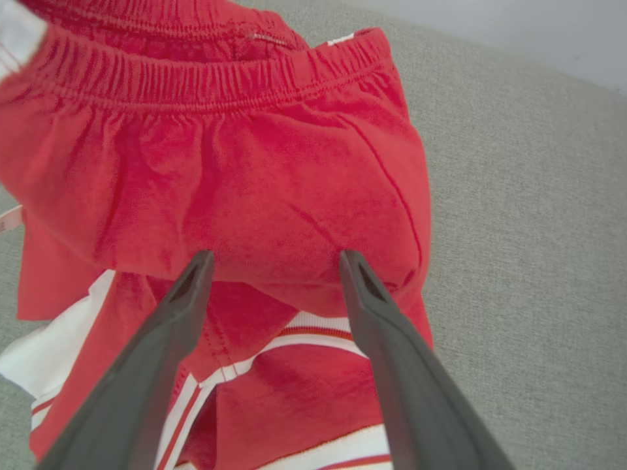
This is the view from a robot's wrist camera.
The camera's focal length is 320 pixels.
| the spot at [436, 160] distance from lens | 220 millimeters |
| the spot at [478, 398] distance from lens | 187 millimeters |
| the spot at [14, 303] distance from lens | 165 millimeters |
| the spot at [524, 205] distance from lens | 222 millimeters |
